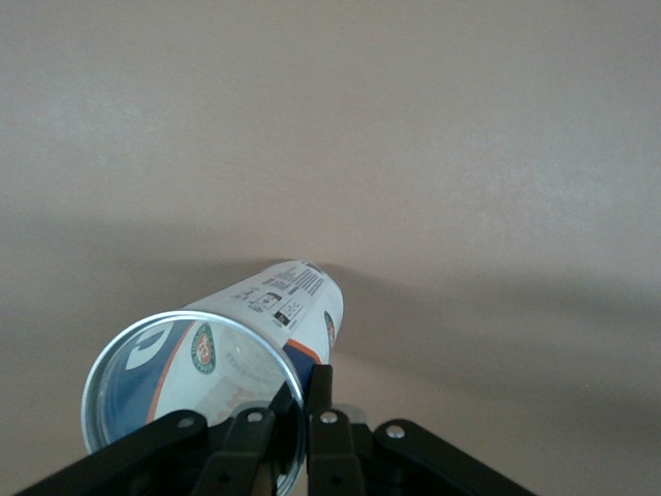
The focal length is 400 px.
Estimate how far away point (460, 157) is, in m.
0.338
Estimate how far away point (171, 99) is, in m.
0.331
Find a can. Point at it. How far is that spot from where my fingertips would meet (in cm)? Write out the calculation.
Where the fingertips would meet: at (308, 403), depth ≈ 16.4 cm
Can: at (210, 357), depth ≈ 21.4 cm
Forward = object depth − fingertip depth = 21.4 − 16.4 = 5.0 cm
Right of the fingertips ≈ -5.6 cm
Down from the fingertips ≈ -0.6 cm
Straight-line distance = √(forward² + right² + down²) = √(5.0² + (-5.6)² + (-0.6)²) = 7.5 cm
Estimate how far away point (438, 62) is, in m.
0.330
